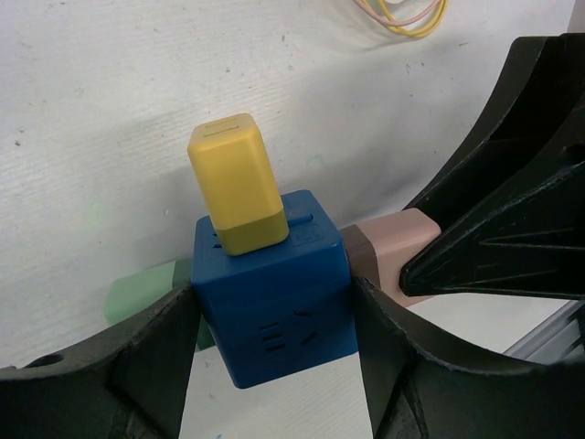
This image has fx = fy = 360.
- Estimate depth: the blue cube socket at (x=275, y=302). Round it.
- Somewhere near 13 cm.
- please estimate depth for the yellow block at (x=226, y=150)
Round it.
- Its depth is about 12 cm.
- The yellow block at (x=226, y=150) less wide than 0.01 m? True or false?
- False.
